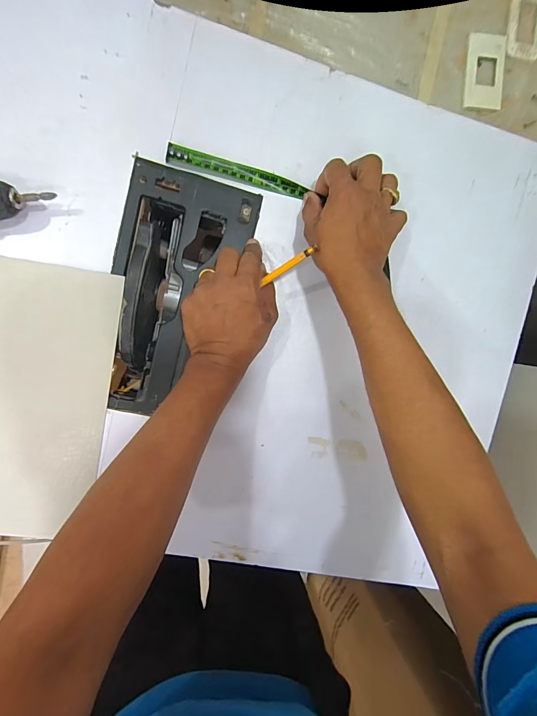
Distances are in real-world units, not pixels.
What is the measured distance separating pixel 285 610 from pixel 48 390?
43.8 cm

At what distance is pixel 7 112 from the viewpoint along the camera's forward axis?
354 mm

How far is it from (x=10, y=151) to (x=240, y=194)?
9.48 inches

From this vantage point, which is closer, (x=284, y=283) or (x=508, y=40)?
(x=284, y=283)

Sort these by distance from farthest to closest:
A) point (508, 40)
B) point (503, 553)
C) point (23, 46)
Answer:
point (508, 40) > point (23, 46) > point (503, 553)

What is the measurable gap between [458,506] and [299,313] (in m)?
0.252

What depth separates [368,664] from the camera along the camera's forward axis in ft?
2.389

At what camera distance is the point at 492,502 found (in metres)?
0.264

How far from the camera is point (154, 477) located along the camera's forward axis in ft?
0.946

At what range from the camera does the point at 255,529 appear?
0.433m

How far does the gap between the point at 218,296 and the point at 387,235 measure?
0.600 ft

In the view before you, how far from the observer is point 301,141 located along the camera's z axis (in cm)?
40.7

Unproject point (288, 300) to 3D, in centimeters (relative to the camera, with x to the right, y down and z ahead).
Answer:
(2.4, -6.9, 41.5)

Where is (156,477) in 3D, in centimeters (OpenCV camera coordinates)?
(-9.4, 10.0, 28.9)

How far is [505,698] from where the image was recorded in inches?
7.67

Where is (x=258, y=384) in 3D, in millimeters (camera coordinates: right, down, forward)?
(-12, 32, 421)

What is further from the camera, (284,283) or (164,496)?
(284,283)

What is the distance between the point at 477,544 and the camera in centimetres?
25.6

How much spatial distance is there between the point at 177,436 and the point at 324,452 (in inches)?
8.09

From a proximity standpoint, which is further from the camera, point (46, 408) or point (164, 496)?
point (46, 408)

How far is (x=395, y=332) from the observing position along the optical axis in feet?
1.003

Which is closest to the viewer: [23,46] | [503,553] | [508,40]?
[503,553]

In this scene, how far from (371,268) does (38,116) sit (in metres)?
0.378
